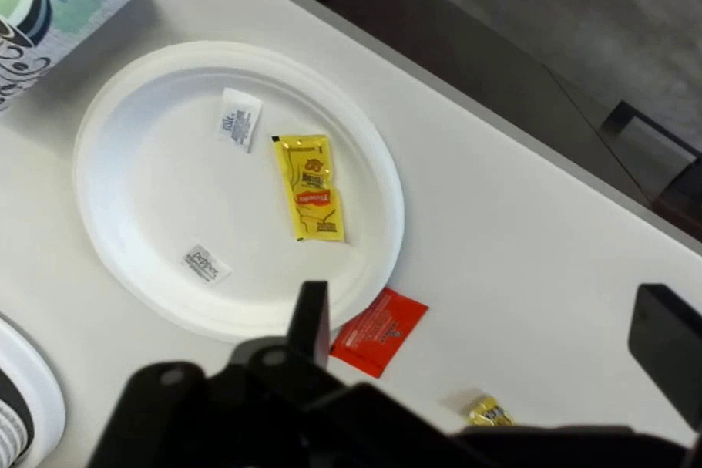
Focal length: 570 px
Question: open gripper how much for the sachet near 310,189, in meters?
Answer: 0.034 m

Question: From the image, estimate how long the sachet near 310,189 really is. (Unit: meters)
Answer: 0.077 m

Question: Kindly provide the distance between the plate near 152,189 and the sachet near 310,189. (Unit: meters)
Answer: 0.114 m

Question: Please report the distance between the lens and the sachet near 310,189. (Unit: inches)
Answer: 15.1 in

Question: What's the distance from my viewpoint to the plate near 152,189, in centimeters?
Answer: 39.9 cm

